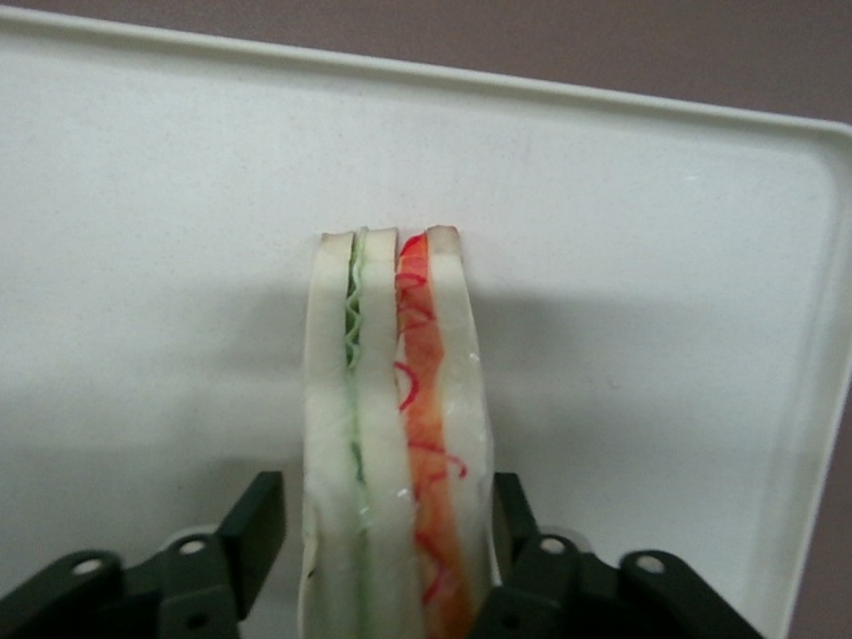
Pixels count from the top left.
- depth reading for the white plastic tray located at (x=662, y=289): 20.3 cm
